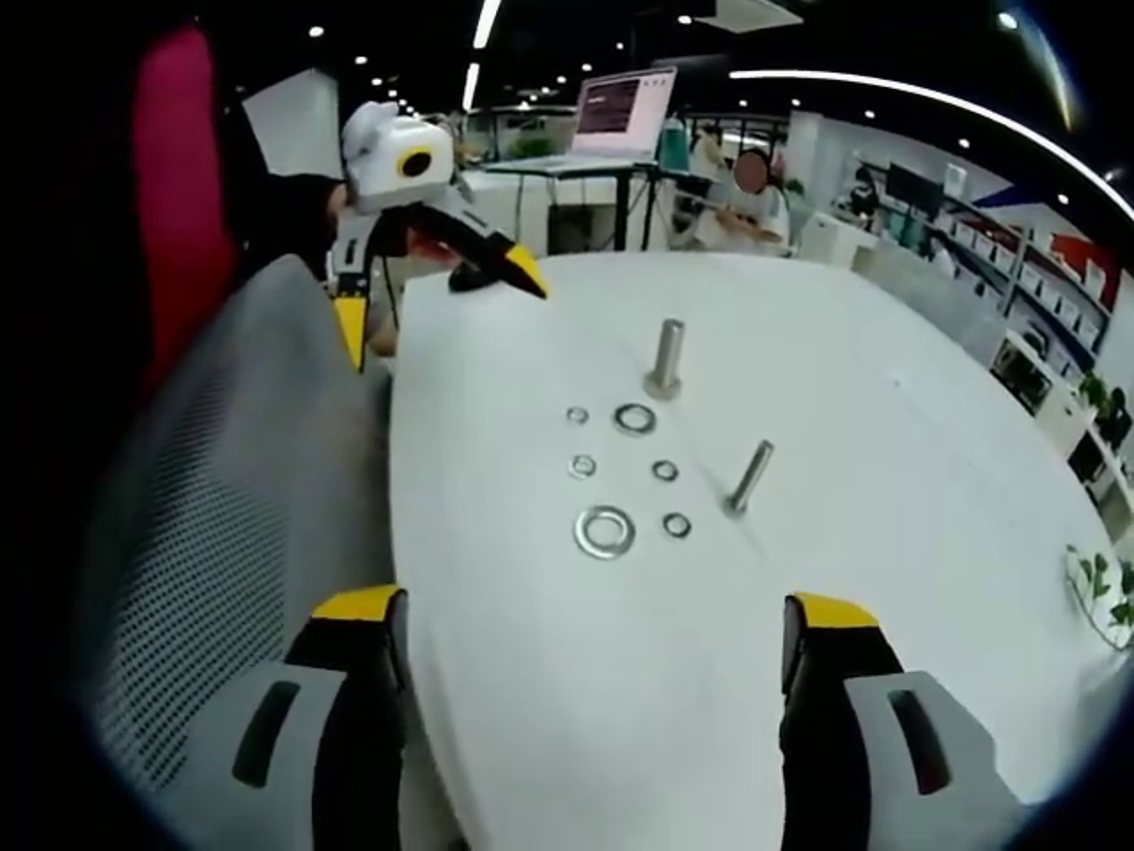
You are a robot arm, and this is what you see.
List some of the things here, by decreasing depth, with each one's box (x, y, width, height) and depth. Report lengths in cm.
green potted plant: [509, 135, 46, 25]; 285.1 cm
metal bolt: [643, 319, 41, 82]; 31.2 cm
metal washer: [569, 454, 28, 25]; 26.2 cm
metal washer: [652, 459, 27, 23]; 26.1 cm
metal bolt: [725, 440, 49, 76]; 22.8 cm
metal washer: [663, 512, 28, 29]; 22.7 cm
metal washer: [574, 505, 62, 55]; 21.3 cm

